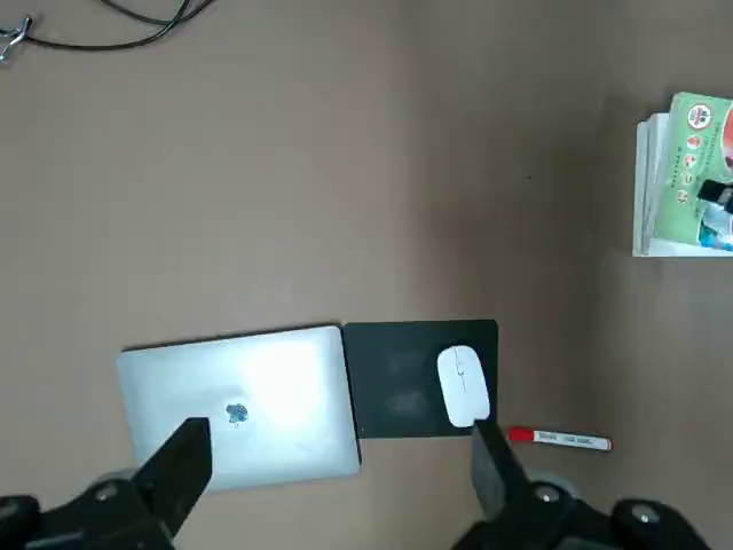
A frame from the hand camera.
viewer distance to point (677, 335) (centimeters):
60
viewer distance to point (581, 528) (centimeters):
9
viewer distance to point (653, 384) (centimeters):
61
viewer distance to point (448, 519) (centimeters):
63
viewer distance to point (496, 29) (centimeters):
55
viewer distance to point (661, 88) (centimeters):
56
